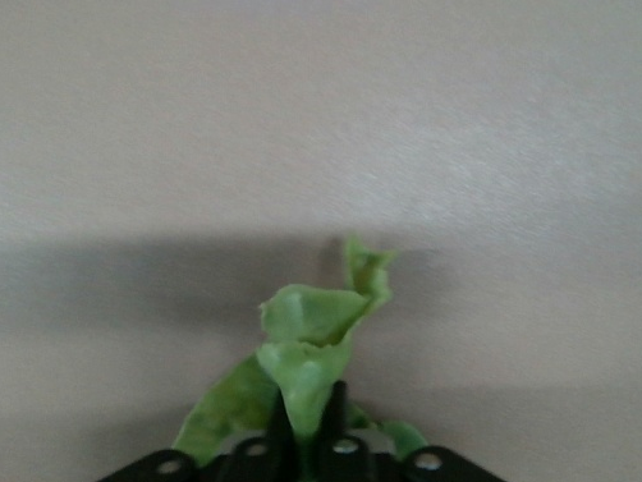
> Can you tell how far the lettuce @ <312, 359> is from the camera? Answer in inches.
5 in
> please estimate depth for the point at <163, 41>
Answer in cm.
16 cm
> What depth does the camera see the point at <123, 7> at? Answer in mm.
156 mm
